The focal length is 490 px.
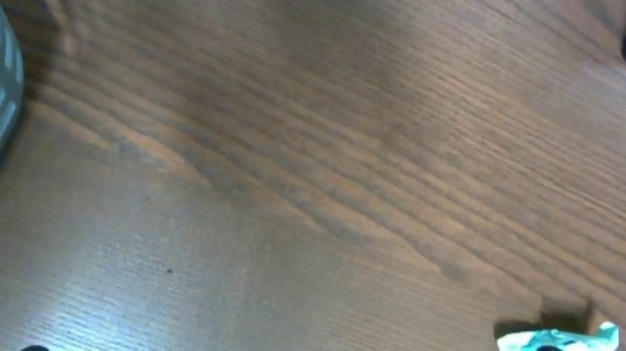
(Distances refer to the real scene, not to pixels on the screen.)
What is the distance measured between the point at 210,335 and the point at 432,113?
205mm

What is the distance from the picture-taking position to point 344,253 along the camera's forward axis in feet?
1.027

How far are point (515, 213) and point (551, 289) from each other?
2.40 inches

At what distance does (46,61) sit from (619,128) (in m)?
0.400

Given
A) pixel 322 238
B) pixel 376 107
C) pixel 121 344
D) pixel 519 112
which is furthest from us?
pixel 519 112

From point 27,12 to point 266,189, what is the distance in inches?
6.80

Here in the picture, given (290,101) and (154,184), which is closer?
(154,184)

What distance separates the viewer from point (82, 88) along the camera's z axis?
28.2 cm

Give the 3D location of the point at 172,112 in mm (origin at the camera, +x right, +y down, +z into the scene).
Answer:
(-85, -38, 294)

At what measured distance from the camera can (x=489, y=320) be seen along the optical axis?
335 millimetres

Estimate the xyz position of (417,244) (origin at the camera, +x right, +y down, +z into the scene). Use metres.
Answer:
(0.068, 0.046, 0.327)

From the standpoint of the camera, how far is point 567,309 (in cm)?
35.2

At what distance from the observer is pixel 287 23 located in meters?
0.320

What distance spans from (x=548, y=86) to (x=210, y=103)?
24.5 cm

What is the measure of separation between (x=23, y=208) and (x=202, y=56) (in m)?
0.138

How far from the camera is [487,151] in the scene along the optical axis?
13.76 inches

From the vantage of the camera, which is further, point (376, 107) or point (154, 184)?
point (376, 107)

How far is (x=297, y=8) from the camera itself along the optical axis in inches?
12.75

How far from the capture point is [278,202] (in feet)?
1.001

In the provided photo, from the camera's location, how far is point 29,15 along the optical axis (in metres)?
0.279

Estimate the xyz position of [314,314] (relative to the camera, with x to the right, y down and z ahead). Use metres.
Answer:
(0.001, 0.087, 0.303)

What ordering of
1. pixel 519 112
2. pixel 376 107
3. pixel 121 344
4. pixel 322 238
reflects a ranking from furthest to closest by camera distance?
1. pixel 519 112
2. pixel 376 107
3. pixel 322 238
4. pixel 121 344

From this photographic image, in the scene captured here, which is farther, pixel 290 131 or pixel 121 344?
pixel 290 131
